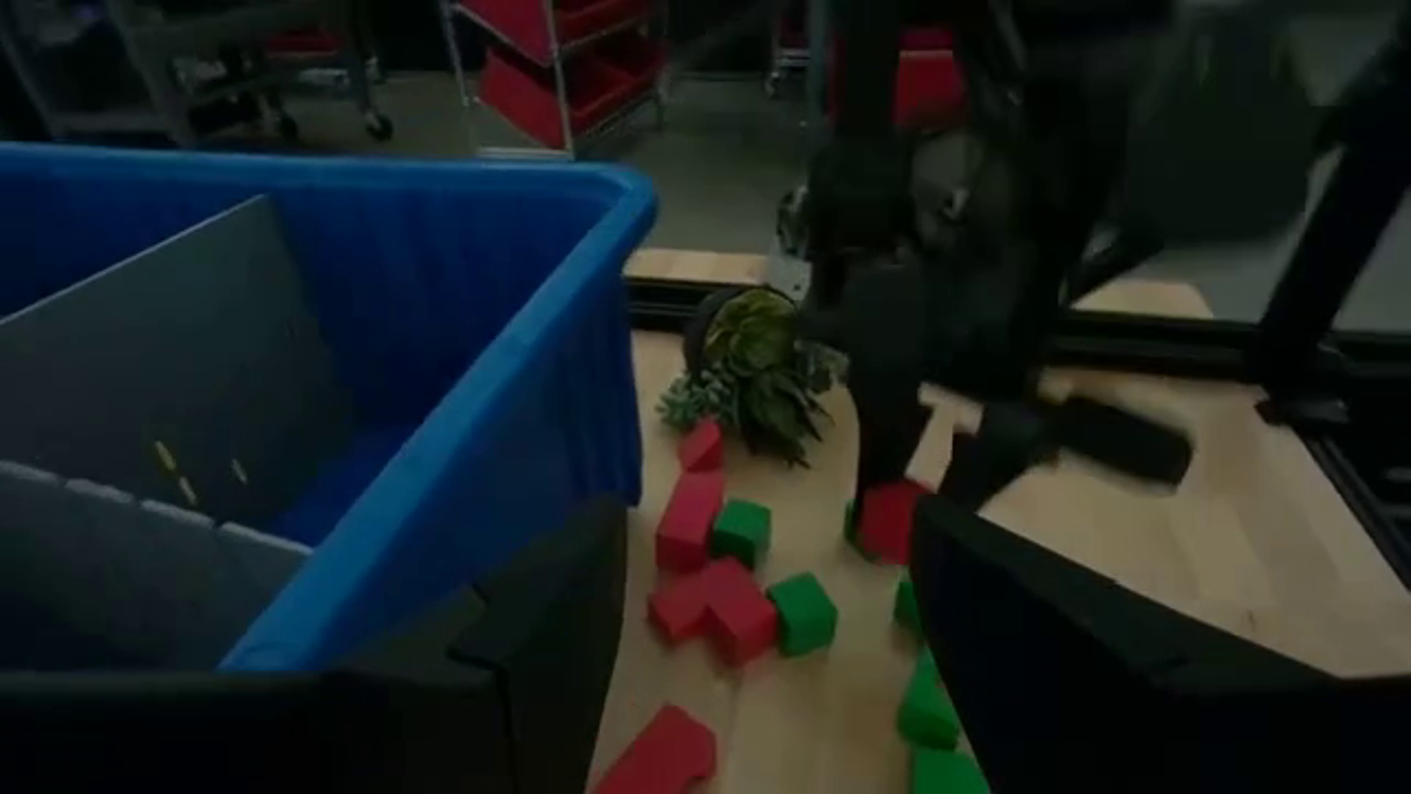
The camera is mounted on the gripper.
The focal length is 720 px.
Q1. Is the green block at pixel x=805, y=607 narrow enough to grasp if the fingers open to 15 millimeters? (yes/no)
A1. No

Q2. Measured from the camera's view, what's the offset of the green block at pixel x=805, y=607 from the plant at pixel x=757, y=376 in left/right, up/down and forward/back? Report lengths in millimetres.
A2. right: 18, down: 133, back: 137

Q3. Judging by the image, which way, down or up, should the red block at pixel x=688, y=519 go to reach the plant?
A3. up

